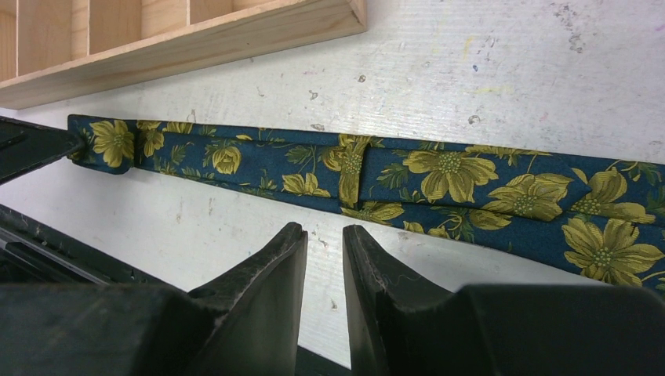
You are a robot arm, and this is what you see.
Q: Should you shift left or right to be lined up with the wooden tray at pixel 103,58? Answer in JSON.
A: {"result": "left"}
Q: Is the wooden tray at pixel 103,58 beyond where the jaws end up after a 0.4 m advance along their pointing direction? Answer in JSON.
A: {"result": false}
